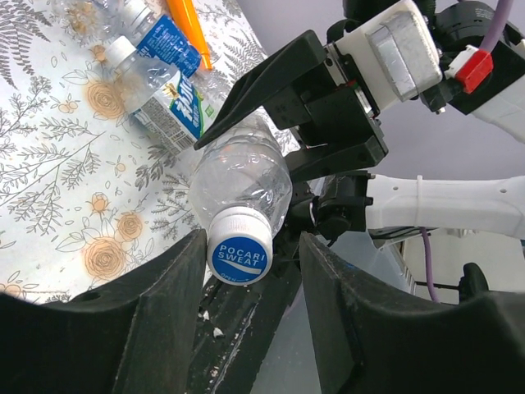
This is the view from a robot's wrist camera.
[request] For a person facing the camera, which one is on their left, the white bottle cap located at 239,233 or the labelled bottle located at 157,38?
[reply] the white bottle cap
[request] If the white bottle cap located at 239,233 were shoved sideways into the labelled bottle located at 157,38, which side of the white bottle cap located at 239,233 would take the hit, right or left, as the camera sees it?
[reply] left
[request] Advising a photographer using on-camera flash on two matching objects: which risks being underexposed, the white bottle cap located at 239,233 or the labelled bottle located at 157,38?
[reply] the labelled bottle
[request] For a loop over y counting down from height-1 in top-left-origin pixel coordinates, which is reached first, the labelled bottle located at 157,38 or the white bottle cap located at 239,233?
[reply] the white bottle cap
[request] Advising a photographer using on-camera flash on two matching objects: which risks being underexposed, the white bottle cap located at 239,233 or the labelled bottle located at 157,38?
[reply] the labelled bottle
